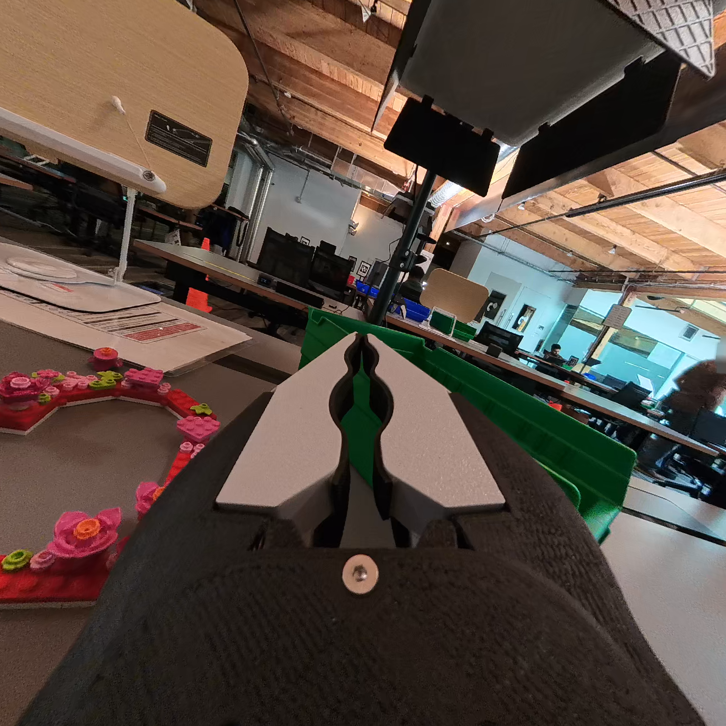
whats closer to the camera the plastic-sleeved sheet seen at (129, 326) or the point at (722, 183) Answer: the plastic-sleeved sheet seen at (129, 326)
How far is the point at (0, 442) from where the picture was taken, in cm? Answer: 16.7 centimeters
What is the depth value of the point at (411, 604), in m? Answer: 0.047 meters
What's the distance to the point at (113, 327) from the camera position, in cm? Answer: 33.8 centimeters
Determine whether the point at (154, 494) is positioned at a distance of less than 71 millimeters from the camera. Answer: no
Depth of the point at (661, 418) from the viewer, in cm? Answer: 413.3 centimeters
